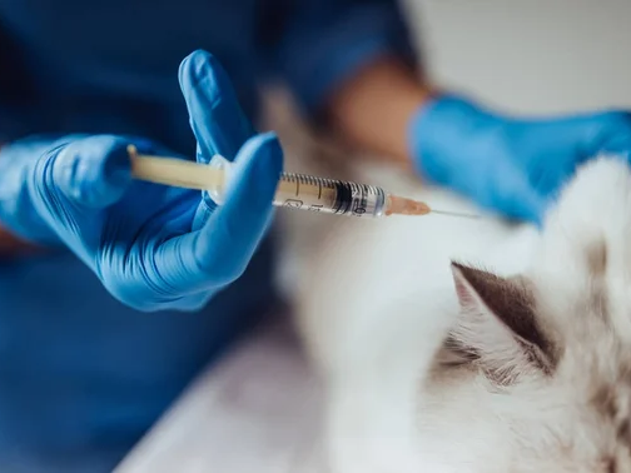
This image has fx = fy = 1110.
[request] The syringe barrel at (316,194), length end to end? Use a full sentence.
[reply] Physically, the syringe barrel at (316,194) is about 2.9 in in length.
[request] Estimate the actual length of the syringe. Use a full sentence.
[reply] The object referred to as the syringe is roughly 5.4 in long.
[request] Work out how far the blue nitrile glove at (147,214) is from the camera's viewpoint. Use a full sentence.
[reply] From the viewpoint of this photo, the blue nitrile glove at (147,214) is 17.5 in away.
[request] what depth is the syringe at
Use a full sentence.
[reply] The z-distance from the camera to the syringe is 16.9 in.
